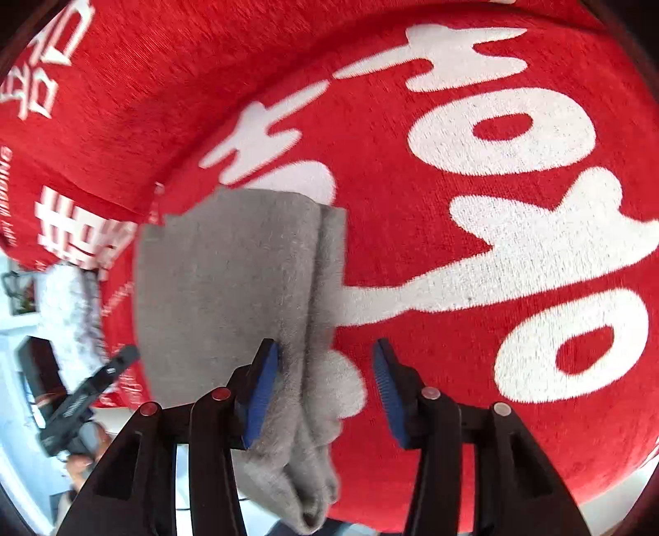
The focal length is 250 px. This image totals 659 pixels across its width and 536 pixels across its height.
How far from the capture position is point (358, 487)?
16.3 cm

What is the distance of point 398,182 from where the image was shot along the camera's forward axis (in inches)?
6.09

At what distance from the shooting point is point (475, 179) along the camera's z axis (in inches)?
5.01

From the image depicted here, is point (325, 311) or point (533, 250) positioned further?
point (325, 311)

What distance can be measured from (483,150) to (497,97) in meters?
0.052

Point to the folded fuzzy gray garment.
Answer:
[231, 285]

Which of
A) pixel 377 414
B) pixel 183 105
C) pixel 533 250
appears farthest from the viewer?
pixel 183 105

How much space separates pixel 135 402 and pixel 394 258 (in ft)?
2.414

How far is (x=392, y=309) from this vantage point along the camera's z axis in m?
0.152

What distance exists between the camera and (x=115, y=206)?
1.236ft

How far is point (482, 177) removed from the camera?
12.5 centimetres

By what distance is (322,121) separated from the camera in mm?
182

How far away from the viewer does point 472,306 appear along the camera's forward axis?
0.129 m

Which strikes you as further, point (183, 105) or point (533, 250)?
point (183, 105)

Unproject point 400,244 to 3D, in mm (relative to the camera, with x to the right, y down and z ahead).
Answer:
(48, -23, 153)

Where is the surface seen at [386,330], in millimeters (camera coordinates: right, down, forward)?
(39, 31, 153)

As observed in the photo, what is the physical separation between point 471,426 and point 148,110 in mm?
360

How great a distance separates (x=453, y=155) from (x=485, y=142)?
0.026 meters
